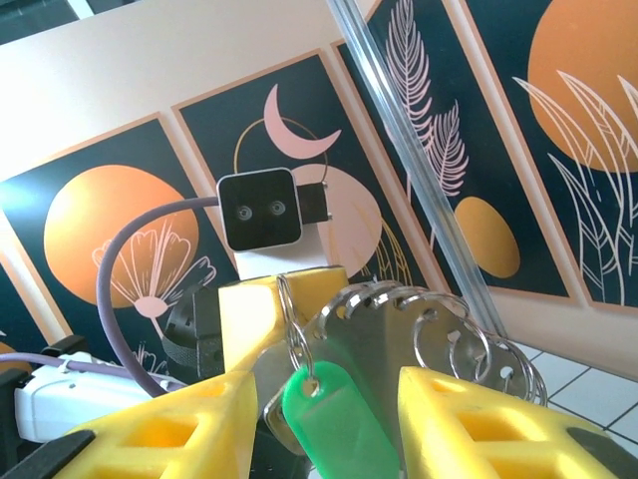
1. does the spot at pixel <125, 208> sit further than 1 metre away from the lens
no
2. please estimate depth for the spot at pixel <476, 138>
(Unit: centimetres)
Somewhere near 67.4 centimetres.
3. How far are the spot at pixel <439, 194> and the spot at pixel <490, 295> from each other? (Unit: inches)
About 9.9 inches, straight-line.
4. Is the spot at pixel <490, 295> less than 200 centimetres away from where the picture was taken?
yes
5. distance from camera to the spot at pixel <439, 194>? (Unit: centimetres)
About 84.3 centimetres.
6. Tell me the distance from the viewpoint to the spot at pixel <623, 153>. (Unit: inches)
That's 18.2 inches.
